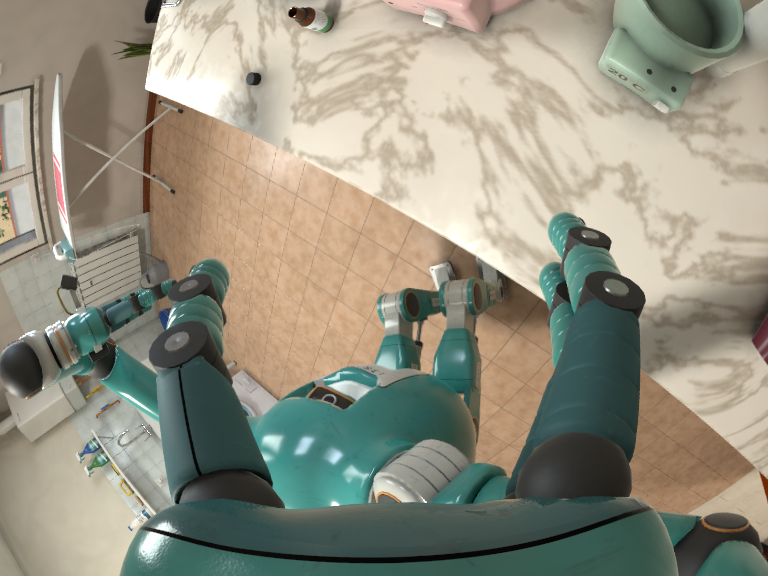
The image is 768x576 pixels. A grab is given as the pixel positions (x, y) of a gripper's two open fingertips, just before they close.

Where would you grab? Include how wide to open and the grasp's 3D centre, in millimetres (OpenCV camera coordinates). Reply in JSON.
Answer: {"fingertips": [[254, 91], [258, 66]], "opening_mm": 43, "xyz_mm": [-204, -333, 426]}

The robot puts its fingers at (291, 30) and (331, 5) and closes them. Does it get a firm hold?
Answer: Yes

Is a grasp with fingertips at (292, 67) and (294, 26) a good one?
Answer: No

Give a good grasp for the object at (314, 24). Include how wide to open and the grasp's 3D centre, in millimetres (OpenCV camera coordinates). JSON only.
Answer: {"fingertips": [[302, 34], [318, 2]], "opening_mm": 49, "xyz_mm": [-93, -342, 313]}

